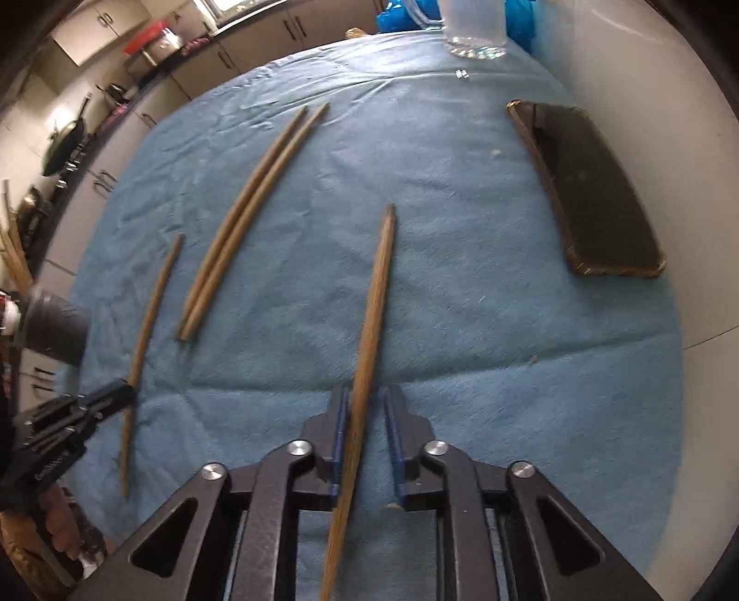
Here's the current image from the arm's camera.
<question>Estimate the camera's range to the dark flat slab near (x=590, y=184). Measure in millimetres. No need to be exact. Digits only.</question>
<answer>124</answer>
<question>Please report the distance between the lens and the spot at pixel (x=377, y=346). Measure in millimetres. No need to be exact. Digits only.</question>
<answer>137</answer>
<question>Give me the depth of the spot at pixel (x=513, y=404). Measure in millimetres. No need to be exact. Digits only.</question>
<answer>113</answer>
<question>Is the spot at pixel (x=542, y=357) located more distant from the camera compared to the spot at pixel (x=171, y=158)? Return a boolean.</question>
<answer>False</answer>
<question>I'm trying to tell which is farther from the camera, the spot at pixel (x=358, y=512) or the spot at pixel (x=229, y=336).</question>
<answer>spot at pixel (x=229, y=336)</answer>
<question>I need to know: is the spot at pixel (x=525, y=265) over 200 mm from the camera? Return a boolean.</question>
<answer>False</answer>
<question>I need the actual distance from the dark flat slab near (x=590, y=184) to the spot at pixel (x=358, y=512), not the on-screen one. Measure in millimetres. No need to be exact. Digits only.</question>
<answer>235</answer>
